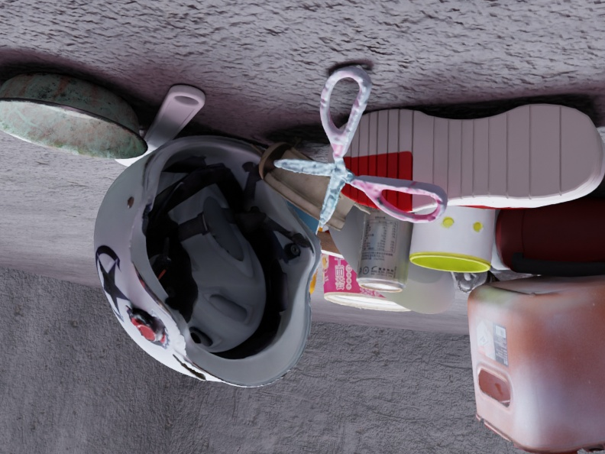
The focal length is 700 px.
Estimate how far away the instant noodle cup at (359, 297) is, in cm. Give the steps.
Opposite edges: (323, 254), (396, 311)
Actual size parallel to the image plane: about 14.2 cm
Apparent size = sqrt((396 - 323)^2 + (311 - 254)^2) = 93 px
Distance = focal length * actual size / apparent size = 700 * 14.2 / 93 = 106.9 cm
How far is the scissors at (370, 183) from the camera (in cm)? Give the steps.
Opposite edges: (332, 72), (430, 222)
Actual size parallel to the image plane: about 14.9 cm
Apparent size = sqrt((430 - 332)^2 + (222 - 72)^2) = 179 px
Distance = focal length * actual size / apparent size = 700 * 14.9 / 179 = 58.3 cm
